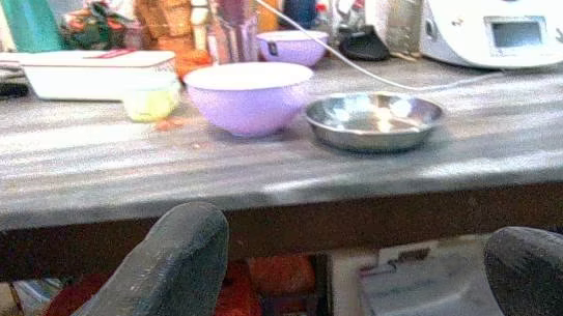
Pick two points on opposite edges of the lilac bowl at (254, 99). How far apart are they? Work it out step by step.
Physical size ≈ 12.3 cm
Endpoints: (192, 99), (306, 99)
Apparent size = 306 − 192 = 114 px
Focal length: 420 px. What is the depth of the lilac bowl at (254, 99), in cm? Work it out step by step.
Distance = focal length × physical size / apparent size = 420 × 12.3 / 114 = 45.3 cm
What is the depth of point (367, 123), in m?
0.495
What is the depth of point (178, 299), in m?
0.071
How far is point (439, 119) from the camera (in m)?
0.450
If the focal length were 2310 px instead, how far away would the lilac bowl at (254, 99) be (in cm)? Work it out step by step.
Distance = focal length × physical size / apparent size = 2310 × 12.3 / 114 = 249.2 cm
